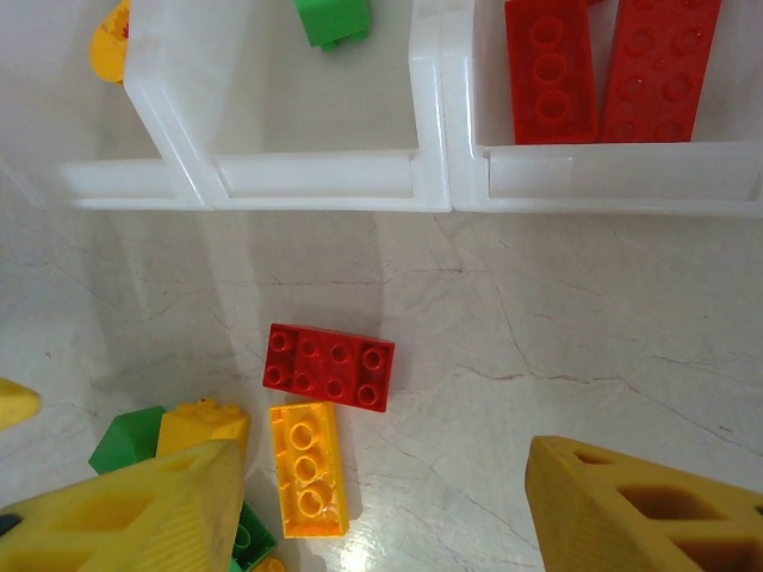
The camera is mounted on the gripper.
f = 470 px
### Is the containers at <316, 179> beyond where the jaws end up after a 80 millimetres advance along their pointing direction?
yes

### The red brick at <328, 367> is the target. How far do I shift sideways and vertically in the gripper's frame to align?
Move 24 millimetres left and 58 millimetres down.

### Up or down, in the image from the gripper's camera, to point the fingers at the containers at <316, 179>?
Direction: up.

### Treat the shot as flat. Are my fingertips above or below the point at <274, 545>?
In the shot, the fingertips are above the point at <274, 545>.

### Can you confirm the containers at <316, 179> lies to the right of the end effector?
no

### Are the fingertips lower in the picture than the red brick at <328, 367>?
Yes.

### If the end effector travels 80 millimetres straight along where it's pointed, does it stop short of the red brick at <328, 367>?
yes

